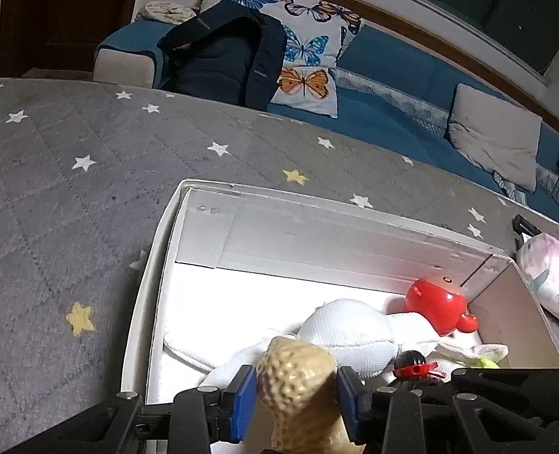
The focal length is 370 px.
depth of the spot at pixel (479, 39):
205 cm.
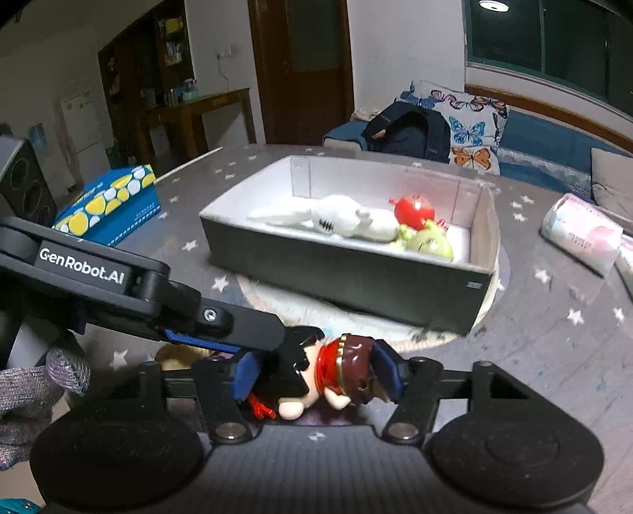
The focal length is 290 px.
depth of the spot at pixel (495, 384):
7 cm.
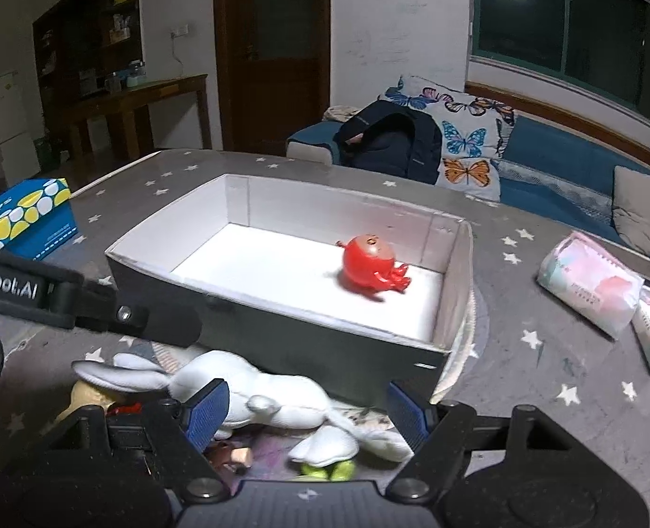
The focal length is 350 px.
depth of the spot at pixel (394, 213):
35 cm.
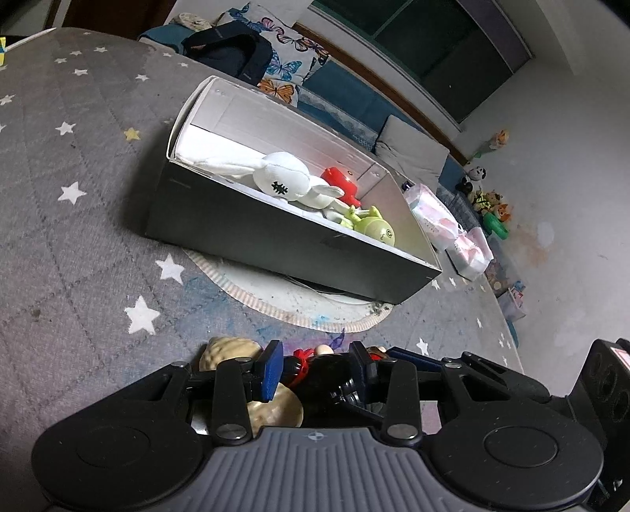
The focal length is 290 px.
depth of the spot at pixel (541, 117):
182 cm.
